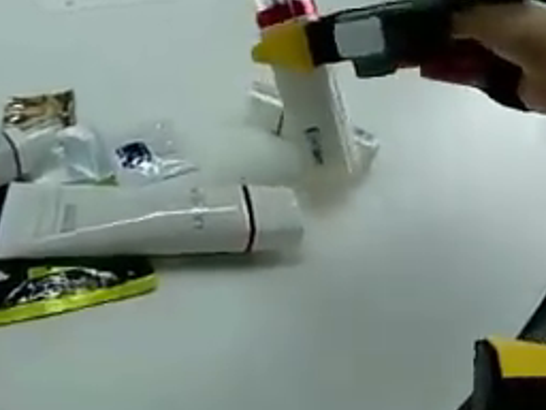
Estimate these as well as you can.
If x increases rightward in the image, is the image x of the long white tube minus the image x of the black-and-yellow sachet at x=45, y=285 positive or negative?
positive
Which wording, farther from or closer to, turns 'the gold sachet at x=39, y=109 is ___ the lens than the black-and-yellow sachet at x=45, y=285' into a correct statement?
farther from
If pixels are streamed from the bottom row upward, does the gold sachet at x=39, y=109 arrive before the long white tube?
no
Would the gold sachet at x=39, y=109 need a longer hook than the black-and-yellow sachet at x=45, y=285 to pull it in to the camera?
yes
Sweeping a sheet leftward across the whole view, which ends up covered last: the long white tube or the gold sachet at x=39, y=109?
the gold sachet
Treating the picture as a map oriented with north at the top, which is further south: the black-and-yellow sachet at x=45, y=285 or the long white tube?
the black-and-yellow sachet
